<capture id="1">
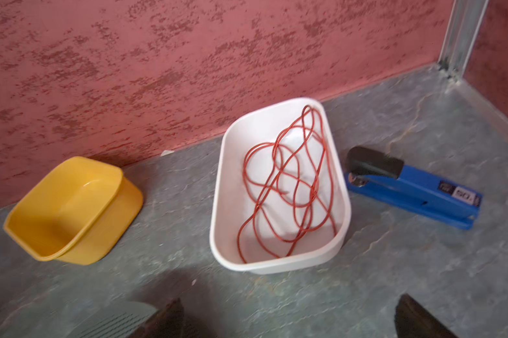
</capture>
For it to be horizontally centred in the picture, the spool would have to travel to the right.
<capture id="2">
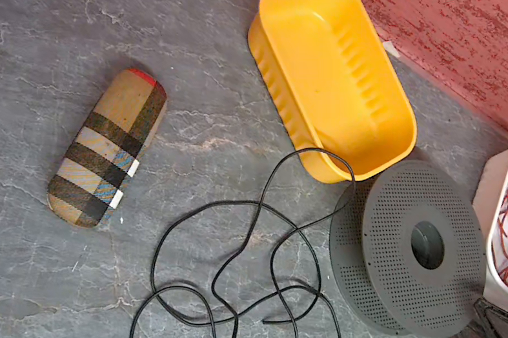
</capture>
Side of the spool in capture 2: right.
